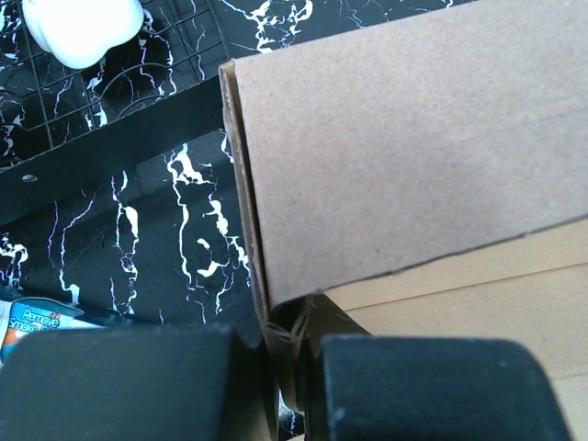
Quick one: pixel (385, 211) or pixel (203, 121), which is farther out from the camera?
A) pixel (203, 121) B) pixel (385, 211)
A
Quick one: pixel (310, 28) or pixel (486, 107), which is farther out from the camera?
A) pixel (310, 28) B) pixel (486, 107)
A
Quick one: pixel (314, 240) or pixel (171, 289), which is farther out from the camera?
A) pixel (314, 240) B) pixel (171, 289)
B
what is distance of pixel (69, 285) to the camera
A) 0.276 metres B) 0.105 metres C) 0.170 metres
A
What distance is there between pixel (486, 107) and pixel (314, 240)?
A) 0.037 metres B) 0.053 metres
B
